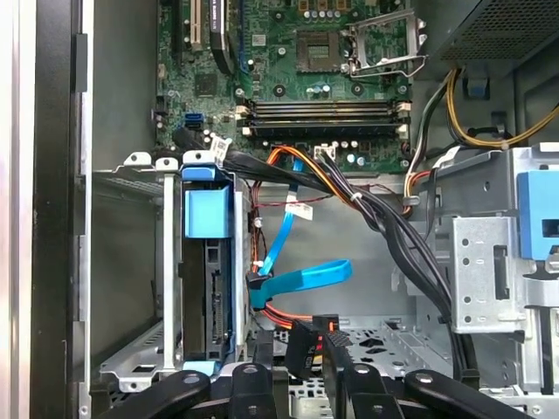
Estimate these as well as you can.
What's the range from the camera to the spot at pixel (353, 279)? 34.1cm
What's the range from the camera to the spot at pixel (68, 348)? 17.3cm
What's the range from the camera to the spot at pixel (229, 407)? 9.4cm
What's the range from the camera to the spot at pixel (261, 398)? 9.4cm
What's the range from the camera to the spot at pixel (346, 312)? 34.1cm
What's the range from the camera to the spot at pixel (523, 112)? 32.7cm
